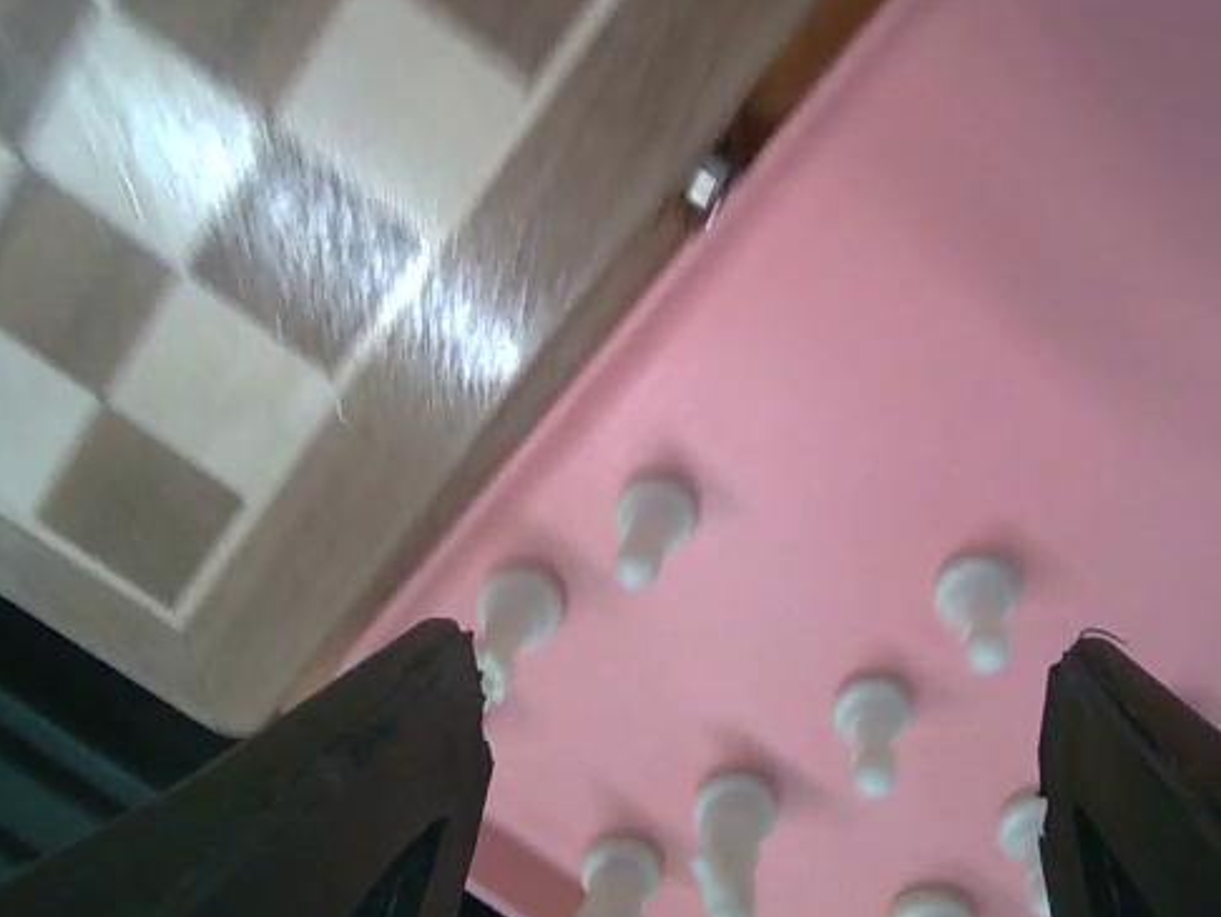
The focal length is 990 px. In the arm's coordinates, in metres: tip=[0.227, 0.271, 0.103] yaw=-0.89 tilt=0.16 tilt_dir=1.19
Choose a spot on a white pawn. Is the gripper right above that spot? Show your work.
White pawn: at (621, 878)
Spot straight below the gripper: (813, 371)
Offset right in the image: about -0.040 m
Offset up in the image: about -0.117 m
Image right, in the arm's axes = (cos(yaw), sin(yaw)) = (cos(-0.89), sin(-0.89)) = (0.629, -0.777)
Image up, in the arm's axes = (-sin(yaw), cos(yaw)) = (0.777, 0.629)
Move = offset right * image right + offset up * image up = -0.040 * (0.629, -0.777) + (-0.117) * (0.777, 0.629) = (-0.116, -0.043) m
Goal = tip + move = (0.227, 0.271) + (-0.116, -0.043) = (0.111, 0.228) m
Distance to move = sqrt((-0.116)^2 + (-0.043)^2) = 0.124 m
Lined up (within 0.02 m)? 0.124 >= 0.02, so no
